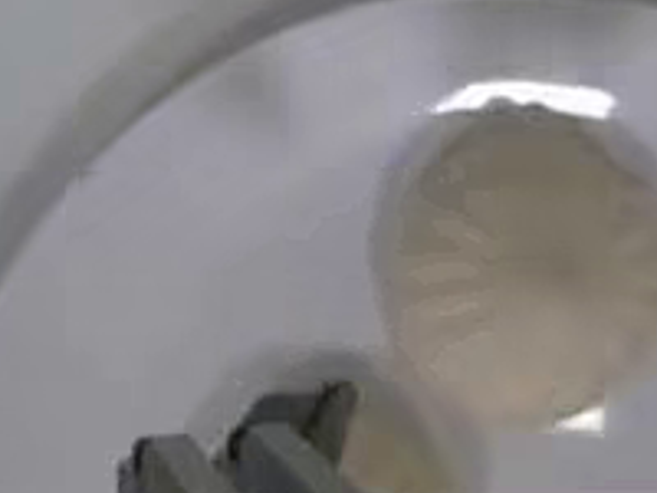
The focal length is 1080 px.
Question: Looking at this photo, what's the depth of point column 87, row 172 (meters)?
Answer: around 0.302 m

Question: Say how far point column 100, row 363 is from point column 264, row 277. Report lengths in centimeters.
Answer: around 5.0 cm

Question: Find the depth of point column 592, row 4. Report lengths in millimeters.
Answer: around 291 mm

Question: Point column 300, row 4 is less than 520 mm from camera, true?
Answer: yep

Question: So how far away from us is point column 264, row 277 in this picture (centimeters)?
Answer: around 31.7 cm

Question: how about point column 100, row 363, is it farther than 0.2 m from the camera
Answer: yep

